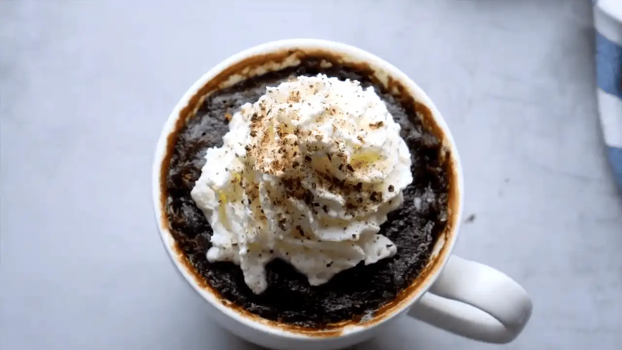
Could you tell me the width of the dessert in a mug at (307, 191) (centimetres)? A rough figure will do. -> 8 centimetres.
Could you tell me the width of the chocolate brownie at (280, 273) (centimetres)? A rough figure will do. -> 8 centimetres.
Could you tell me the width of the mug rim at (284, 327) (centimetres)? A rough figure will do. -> 9 centimetres.
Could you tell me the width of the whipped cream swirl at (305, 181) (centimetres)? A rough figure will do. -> 6 centimetres.
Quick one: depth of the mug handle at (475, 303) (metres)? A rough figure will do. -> 0.30 metres.
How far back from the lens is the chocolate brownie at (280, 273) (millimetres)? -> 301 millimetres.
